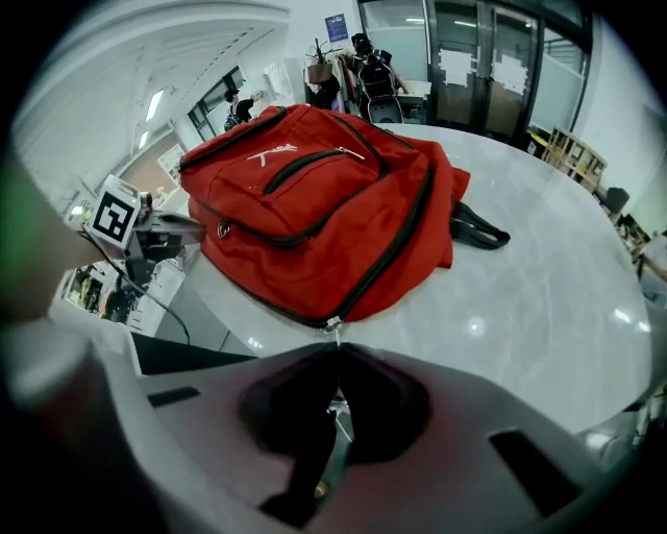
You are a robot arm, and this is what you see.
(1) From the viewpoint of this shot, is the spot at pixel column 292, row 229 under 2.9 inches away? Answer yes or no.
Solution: No.
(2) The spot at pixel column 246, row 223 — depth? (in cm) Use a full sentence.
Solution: The camera is separated from the spot at pixel column 246, row 223 by 15.6 centimeters.
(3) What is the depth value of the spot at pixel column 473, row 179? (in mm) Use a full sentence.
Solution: Looking through the camera, the spot at pixel column 473, row 179 is about 201 millimeters away.
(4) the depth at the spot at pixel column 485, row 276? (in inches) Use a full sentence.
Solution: Relative to the camera, the spot at pixel column 485, row 276 sits at a depth of 4.9 inches.
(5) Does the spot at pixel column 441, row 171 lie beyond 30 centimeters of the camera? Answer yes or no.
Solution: No.
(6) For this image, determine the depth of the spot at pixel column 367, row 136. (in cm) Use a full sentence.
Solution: The range from the camera to the spot at pixel column 367, row 136 is 20.6 centimeters.
